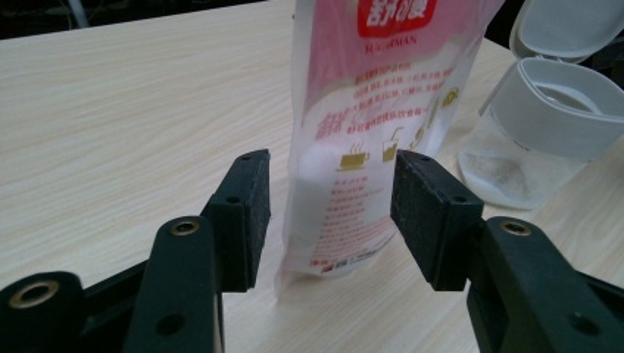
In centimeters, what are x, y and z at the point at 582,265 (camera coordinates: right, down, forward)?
(21.2, 7.0, 24.9)

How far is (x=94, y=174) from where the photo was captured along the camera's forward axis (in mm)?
248

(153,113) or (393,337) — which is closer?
(393,337)

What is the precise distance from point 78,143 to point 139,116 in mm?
54

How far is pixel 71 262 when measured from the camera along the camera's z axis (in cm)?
20.0

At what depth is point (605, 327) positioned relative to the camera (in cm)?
4.7

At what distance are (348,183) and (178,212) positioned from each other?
0.152 meters

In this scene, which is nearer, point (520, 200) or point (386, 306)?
point (386, 306)

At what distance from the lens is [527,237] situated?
0.219 feet

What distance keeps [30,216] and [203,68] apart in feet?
0.733

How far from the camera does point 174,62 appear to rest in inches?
14.43

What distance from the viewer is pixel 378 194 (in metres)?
0.147

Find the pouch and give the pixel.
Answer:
(376, 138)

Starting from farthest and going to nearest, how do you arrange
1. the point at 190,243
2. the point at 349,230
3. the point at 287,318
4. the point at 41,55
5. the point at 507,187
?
the point at 41,55 → the point at 507,187 → the point at 287,318 → the point at 349,230 → the point at 190,243

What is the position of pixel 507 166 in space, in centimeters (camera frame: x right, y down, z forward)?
(15.9, -0.8, 25.9)

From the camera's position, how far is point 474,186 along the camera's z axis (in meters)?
0.285

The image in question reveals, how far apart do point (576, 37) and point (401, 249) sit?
21.8 centimetres

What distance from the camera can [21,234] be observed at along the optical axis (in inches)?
8.18
